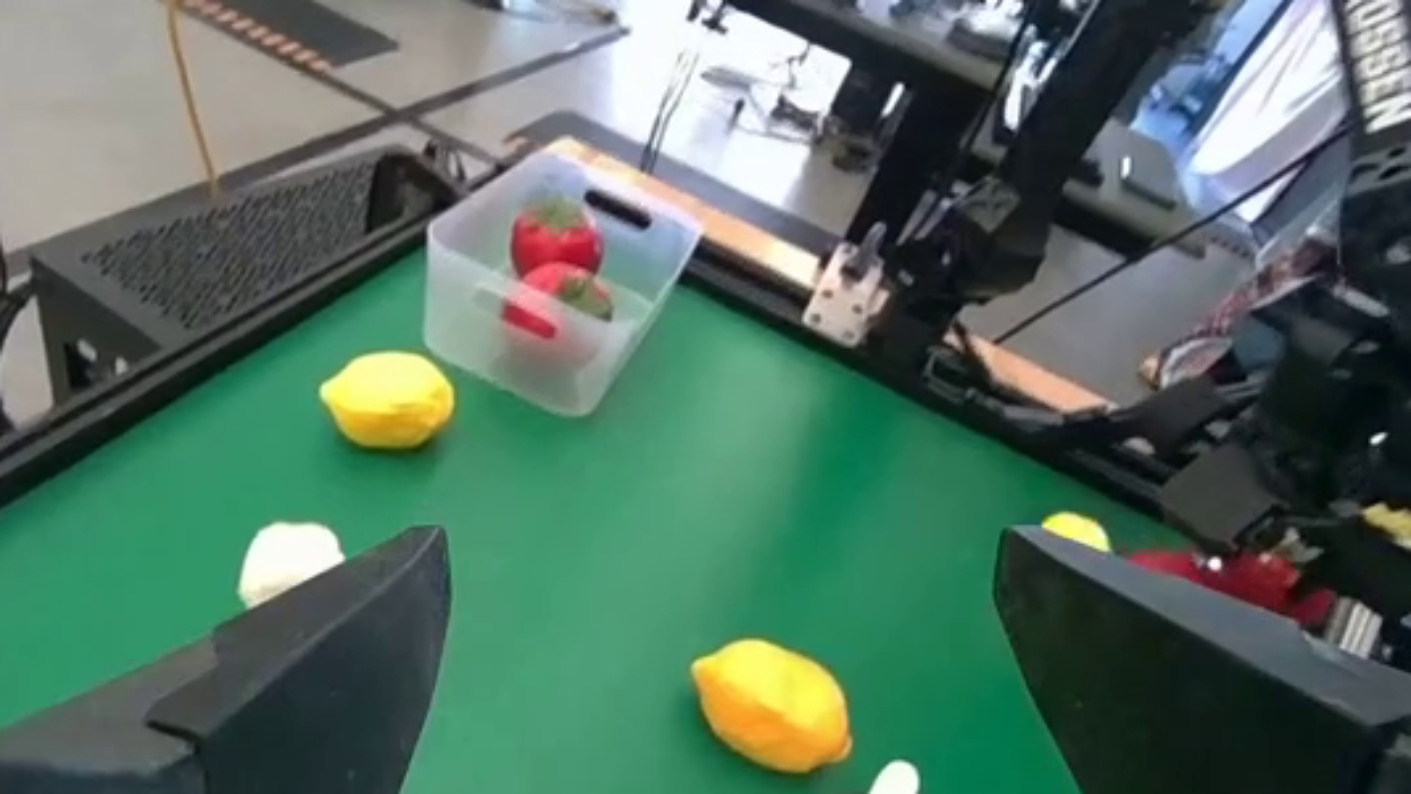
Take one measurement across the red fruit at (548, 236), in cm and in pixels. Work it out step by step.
Real span ~ 5.8 cm
Edges: (512, 239), (596, 233)
Span in pixels = sqrt((596 - 512)**2 + (239 - 233)**2) = 84 px
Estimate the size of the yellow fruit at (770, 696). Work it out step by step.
Real span ~ 6.2 cm
Edges: (751, 639), (796, 771)
Span in pixels = sqrt((796 - 751)**2 + (771 - 639)**2) = 139 px
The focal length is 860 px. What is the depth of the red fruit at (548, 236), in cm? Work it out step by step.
Distance from the camera = focal length * real span / span in pixels = 860 * 5.8 / 84 = 59.4 cm
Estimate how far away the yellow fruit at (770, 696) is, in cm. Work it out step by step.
Distance from the camera = focal length * real span / span in pixels = 860 * 6.2 / 139 = 38.4 cm
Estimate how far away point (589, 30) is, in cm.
400.4
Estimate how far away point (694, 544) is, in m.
0.502
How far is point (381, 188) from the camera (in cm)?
68.2
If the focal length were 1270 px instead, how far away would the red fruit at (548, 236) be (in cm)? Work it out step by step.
Distance from the camera = focal length * real span / span in pixels = 1270 * 5.8 / 84 = 87.7 cm
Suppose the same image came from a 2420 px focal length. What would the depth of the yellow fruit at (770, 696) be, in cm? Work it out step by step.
Distance from the camera = focal length * real span / span in pixels = 2420 * 6.2 / 139 = 107.9 cm
